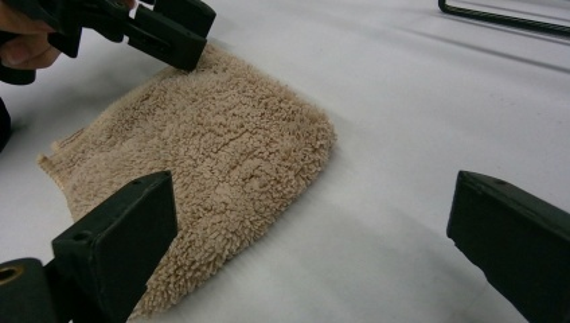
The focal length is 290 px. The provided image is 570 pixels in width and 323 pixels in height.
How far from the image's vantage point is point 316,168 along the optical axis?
134mm

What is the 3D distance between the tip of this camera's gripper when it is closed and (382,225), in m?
0.041

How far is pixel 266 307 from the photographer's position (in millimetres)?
118

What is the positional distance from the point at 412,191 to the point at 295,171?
0.053m

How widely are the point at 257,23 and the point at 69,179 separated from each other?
172 millimetres

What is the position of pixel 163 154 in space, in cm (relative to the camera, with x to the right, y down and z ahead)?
(-6.4, -0.4, 15.5)

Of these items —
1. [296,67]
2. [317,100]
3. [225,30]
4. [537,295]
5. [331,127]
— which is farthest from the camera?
[225,30]

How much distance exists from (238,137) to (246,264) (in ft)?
0.204

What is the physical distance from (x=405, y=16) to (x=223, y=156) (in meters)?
0.154

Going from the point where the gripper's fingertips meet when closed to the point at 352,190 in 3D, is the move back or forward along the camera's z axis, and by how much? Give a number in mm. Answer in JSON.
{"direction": "forward", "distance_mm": 25}

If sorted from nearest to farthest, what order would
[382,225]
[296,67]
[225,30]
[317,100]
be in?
[382,225] < [317,100] < [296,67] < [225,30]

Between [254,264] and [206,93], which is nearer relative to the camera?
[254,264]

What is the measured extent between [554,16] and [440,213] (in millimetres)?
141

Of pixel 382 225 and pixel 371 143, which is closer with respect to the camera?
pixel 382 225

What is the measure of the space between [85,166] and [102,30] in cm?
7.7

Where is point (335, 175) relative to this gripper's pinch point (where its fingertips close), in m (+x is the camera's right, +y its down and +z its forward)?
(0.016, 0.000, 0.030)

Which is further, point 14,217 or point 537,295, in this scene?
point 14,217

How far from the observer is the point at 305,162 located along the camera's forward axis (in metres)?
0.133

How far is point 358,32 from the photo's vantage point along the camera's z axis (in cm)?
19.8

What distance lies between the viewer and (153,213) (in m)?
0.076

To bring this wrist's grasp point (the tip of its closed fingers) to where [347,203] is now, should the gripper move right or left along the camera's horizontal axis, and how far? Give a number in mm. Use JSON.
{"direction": "right", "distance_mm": 20}

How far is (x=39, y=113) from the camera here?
242 mm

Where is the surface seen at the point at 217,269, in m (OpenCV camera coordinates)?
(-0.030, 0.049, 0.130)

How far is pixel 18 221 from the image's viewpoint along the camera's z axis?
0.179 metres

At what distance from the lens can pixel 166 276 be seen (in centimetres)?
11.8

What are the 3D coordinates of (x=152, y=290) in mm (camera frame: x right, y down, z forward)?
(-51, 50, 112)

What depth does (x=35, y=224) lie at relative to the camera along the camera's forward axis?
0.175 m
